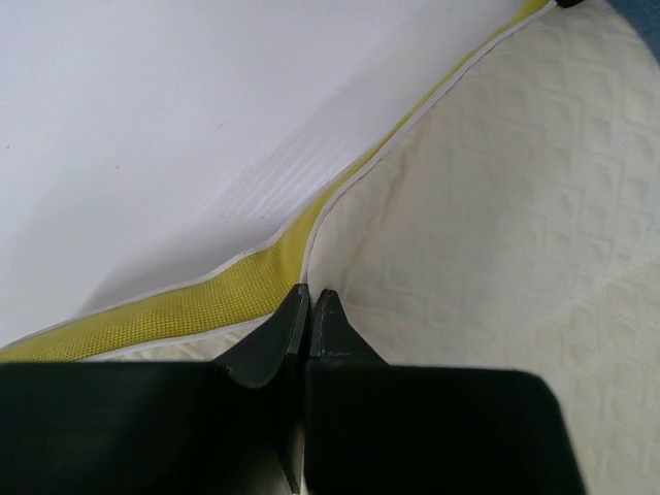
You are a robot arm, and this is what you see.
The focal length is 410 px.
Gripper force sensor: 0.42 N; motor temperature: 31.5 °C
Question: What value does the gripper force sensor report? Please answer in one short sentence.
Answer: The gripper force sensor reports 0.42 N.

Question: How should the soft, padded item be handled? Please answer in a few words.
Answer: Grip it gently by the edge.

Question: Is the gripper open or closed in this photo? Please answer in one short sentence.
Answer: The gripper is closed, with its fingertips together.

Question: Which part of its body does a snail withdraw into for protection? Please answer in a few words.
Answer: Its shell.

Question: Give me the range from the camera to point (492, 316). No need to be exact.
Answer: about 20 cm

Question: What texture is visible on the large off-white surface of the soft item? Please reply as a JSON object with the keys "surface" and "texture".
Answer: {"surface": "off-white fabric", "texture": "quilted, with a repeating raised pattern"}

